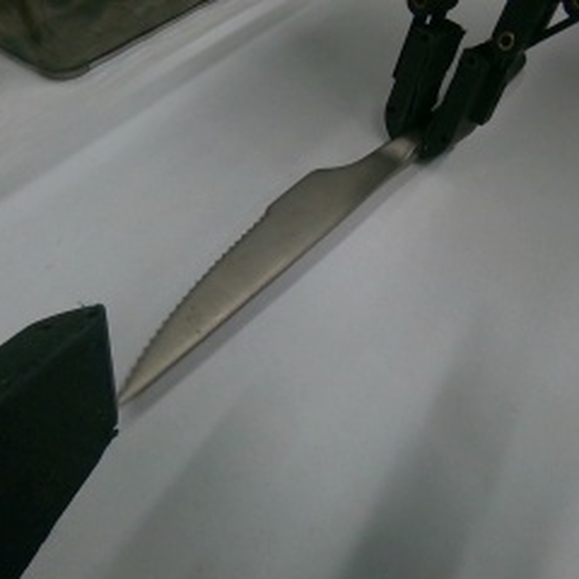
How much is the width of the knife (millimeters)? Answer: 16
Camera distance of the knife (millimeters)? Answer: 169
